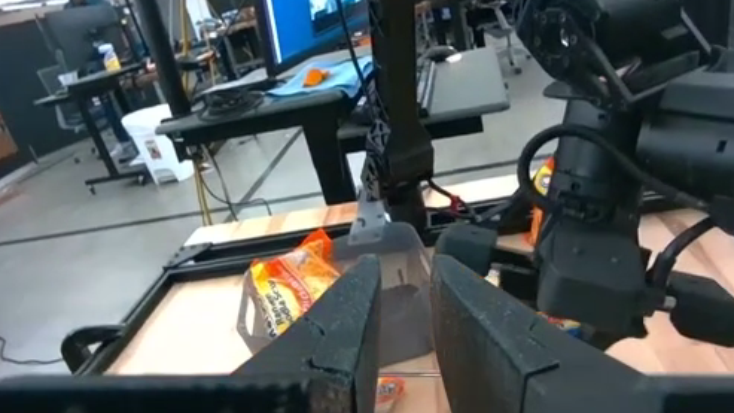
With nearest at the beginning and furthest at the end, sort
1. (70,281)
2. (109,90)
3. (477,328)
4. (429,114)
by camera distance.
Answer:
(477,328) < (429,114) < (70,281) < (109,90)

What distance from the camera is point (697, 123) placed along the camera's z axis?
9.37 inches

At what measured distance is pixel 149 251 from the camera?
298.1 centimetres

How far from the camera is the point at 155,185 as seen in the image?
4113mm

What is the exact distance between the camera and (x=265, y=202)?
10.443 feet

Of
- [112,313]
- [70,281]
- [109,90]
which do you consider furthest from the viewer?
[109,90]

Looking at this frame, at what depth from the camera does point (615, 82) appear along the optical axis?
0.253 meters

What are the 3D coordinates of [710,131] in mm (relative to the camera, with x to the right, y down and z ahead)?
(166, -36, 231)

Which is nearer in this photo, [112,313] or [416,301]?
[416,301]

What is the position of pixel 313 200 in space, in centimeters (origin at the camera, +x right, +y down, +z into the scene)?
(-34.0, -3.9, 305.3)

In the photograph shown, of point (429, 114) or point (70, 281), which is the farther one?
point (70, 281)

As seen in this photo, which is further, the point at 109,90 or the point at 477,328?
the point at 109,90

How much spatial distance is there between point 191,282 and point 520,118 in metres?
3.229

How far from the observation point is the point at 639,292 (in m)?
0.251

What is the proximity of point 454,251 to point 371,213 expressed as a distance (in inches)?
13.81

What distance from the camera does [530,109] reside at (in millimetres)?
3674

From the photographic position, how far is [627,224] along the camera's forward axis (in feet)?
0.972

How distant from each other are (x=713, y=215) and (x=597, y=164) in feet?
0.222

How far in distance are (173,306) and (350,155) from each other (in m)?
0.507

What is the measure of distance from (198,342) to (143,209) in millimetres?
3423

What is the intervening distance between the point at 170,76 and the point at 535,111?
3.079 metres

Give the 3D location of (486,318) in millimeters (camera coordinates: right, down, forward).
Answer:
(18, 17, 75)

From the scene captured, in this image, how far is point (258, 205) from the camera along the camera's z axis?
125.04 inches
